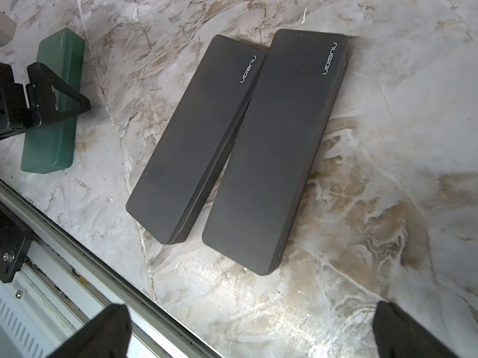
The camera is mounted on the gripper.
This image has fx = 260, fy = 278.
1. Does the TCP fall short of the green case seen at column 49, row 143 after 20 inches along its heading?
No.
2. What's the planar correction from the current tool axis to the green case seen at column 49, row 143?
To line the gripper up with the green case seen at column 49, row 143 in its own frame, it should move 27.5 centimetres left and 3.8 centimetres down.
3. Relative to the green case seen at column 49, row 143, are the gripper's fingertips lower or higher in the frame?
The gripper's fingertips are lower in the frame.
